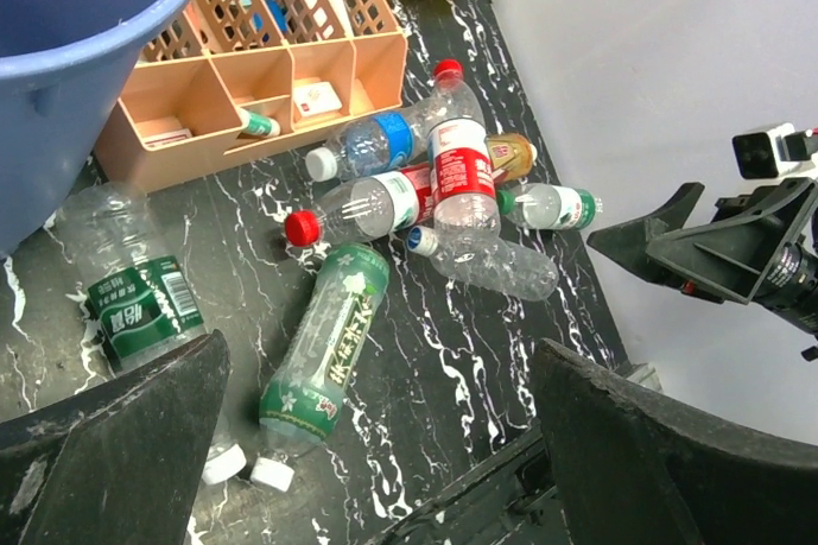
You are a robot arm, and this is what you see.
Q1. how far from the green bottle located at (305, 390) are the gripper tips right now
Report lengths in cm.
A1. 26.1

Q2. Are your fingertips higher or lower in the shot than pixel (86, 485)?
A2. higher

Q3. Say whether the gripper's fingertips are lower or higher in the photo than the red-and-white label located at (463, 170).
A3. lower

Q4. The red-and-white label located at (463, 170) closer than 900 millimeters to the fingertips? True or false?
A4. true

